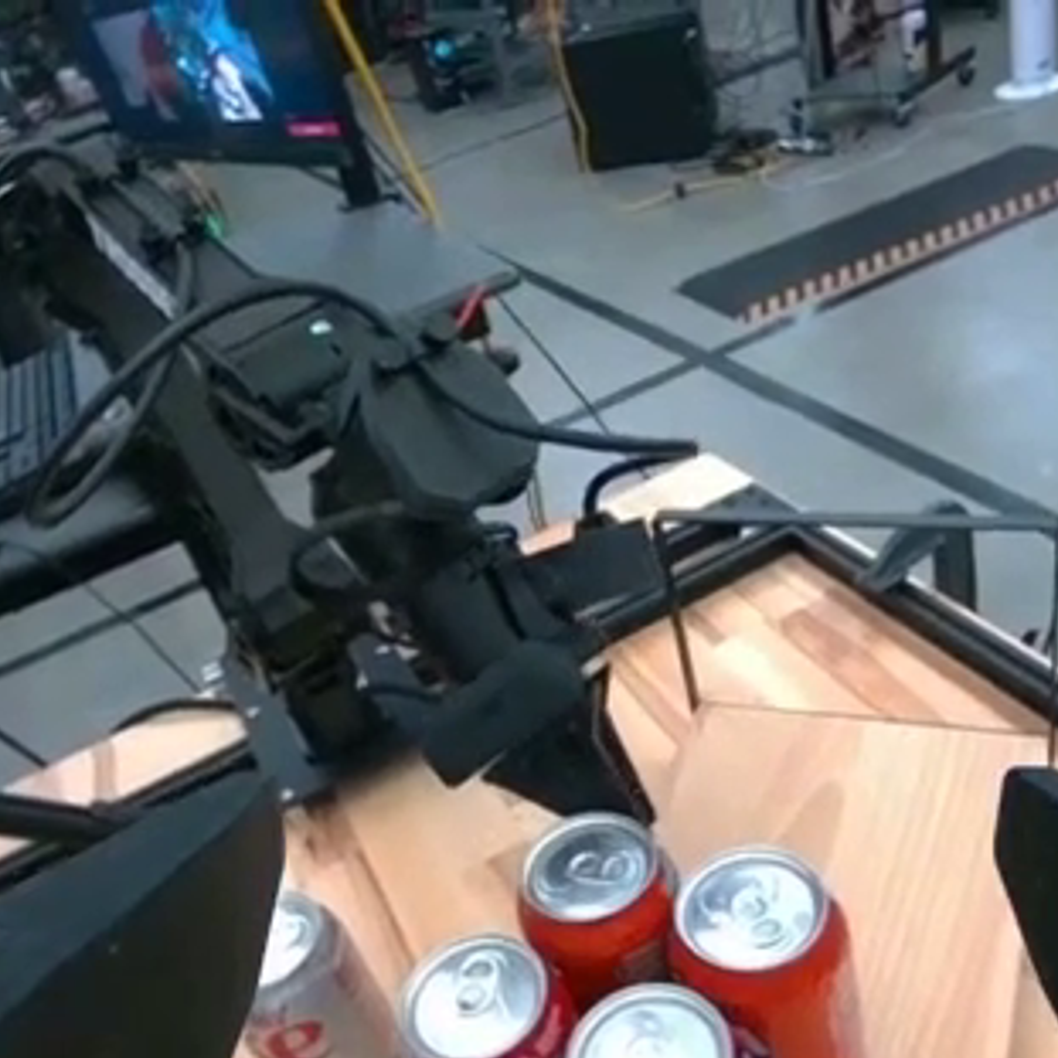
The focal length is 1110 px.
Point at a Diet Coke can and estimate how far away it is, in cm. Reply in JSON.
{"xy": [321, 1035], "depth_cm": 49.5}
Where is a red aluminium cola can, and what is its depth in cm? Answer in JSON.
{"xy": [484, 1008], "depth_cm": 38.5}
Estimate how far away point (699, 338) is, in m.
3.24
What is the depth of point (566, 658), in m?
0.42
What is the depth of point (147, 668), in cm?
249.8
